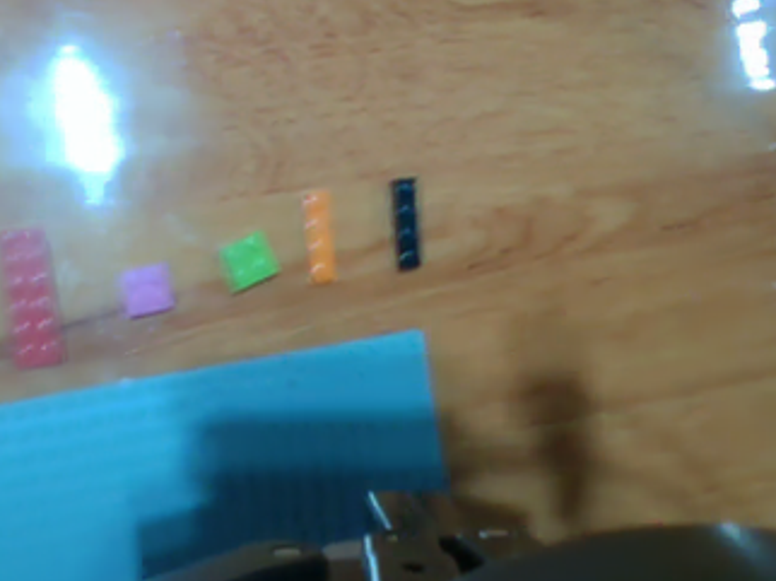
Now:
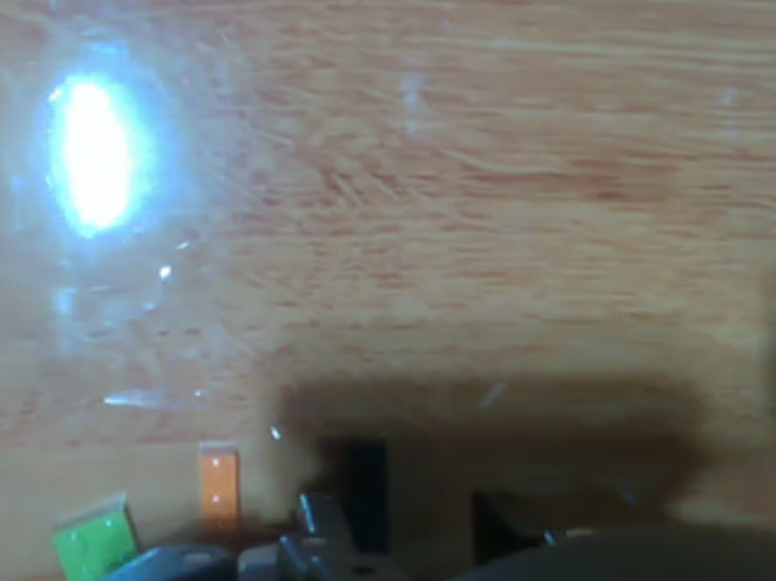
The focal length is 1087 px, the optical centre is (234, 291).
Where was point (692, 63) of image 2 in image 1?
out of view
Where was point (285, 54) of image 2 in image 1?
out of view
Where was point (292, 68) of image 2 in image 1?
out of view
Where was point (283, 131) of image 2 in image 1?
out of view
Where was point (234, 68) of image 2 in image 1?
out of view
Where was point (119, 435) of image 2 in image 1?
[252, 189]
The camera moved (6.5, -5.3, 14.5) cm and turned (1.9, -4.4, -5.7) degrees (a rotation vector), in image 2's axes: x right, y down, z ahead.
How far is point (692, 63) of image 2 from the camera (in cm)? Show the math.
Same point in image 1: out of view, so can't triangulate
Estimated depth ≈ 24.7 cm
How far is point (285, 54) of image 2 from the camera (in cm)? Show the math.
Same point in image 1: out of view, so can't triangulate
Estimated depth ≈ 24.4 cm
